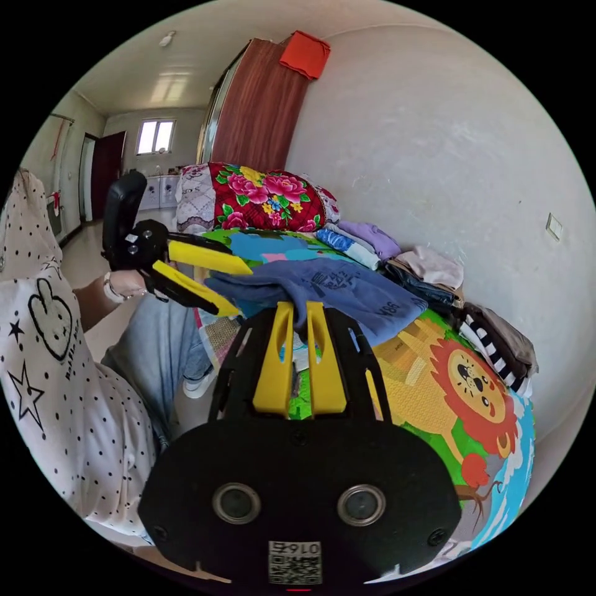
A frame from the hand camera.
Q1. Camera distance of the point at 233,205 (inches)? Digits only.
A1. 25.8

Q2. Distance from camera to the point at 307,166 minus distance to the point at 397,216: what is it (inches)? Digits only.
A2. 14.2

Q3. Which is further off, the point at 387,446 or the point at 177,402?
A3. point at 177,402

